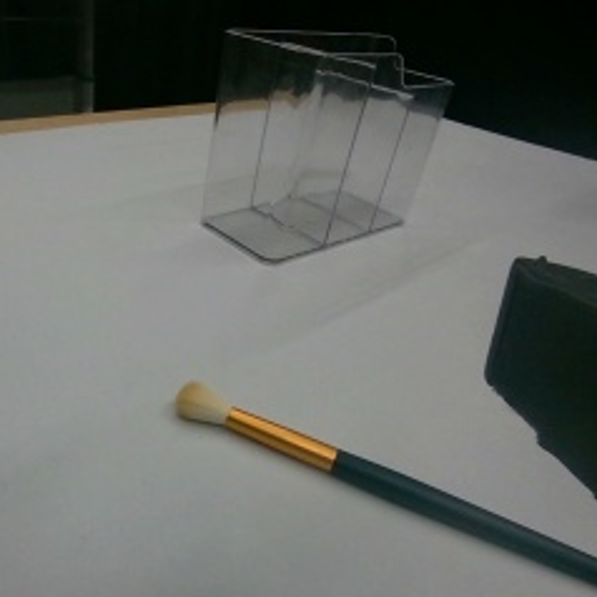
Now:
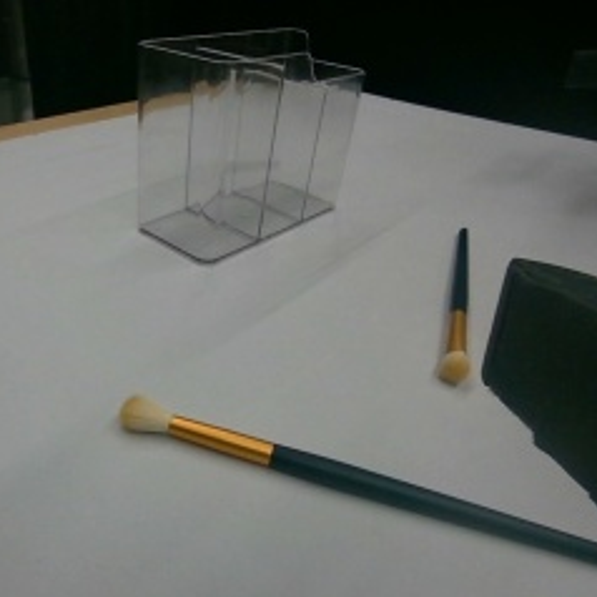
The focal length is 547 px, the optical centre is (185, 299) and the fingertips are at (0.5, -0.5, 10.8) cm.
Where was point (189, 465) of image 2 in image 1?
[244, 461]
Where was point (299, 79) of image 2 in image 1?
[387, 83]
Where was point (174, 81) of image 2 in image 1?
[255, 80]
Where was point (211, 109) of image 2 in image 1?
[290, 111]
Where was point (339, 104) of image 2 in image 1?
[424, 111]
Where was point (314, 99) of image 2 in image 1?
[399, 104]
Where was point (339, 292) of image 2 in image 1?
[406, 306]
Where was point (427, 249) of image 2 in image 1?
[496, 273]
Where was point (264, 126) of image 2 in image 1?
[343, 131]
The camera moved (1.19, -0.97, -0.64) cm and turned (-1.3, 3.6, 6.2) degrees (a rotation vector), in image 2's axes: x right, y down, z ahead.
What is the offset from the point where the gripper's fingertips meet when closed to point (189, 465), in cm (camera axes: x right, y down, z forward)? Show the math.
Match in image 1: (244, 461)
Lens distortion: small
With the camera's turn undone = (244, 461) rotated by (1.3, -3.6, -6.2) degrees = (225, 441)
Parallax in x = 225 − 189 = 36 px
Pixels from centre = 225 − 185 = 40 px
Depth = (focal length × move right − pixels from centre × move ahead) ÷ parallax = (547 × 1.19 − 40 × (-0.64)) ÷ 36 = (650.93 − (-25.6)) ÷ 36 = 676.53 ÷ 36 = 18.8 cm
Right of the camera = (x − centre x) × depth ÷ focal length = (189 − 185) × 18.8 ÷ 547 = 0.1 cm
Down from the camera = (y − centre y) × depth ÷ focal length = (465 − 299) × 18.8 ÷ 547 = 5.7 cm
Offset = (right, down, depth) − fingertips = (0.1, 5.7, 18.8) − (0.5, -0.5, 10.8) = (-0.4, 6.2, 8.0) cm
Between the fingers? no
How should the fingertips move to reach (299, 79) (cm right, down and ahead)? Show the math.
Match in image 1: (387, 83)
Lens distortion: small
With the camera's turn undone = (387, 83) rotated by (1.3, -3.6, -6.2) degrees = (326, 54)
Parallax in x = 326 − 299 = 27 px
Pixels from centre = 326 − 185 = 141 px
Depth = (focal length × move right − pixels from centre × move ahead) ÷ parallax = (547 × 1.19 − 141 × (-0.64)) ÷ 27 = (650.93 − (-90.24)) ÷ 27 = 741.17 ÷ 27 = 27.5 cm
Right of the camera = (x − centre x) × depth ÷ focal length = (299 − 185) × 27.5 ÷ 547 = 5.7 cm
Down from the camera = (y − centre y) × depth ÷ focal length = (79 − 299) × 27.5 ÷ 547 = -11.1 cm
Offset = (right, down, depth) − fingertips = (5.7, -11.1, 27.5) − (0.5, -0.5, 10.8) = (5.2, -10.6, 16.7) cm
Between the fingers? no
